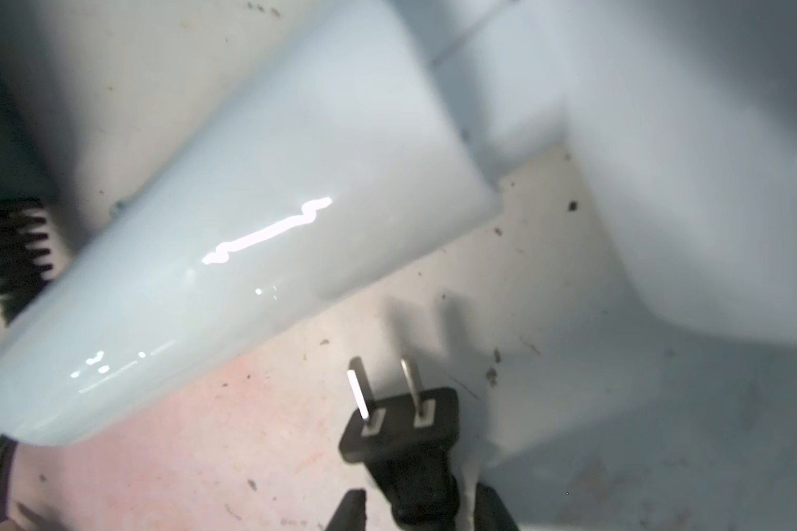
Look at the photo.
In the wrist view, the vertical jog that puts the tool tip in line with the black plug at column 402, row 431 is 2.6 cm up.
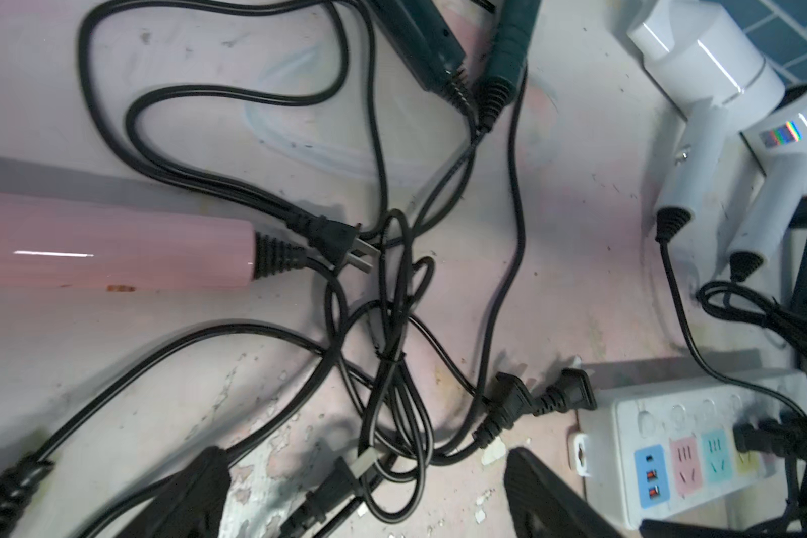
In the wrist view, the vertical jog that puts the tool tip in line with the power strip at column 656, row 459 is 13.6 cm down.
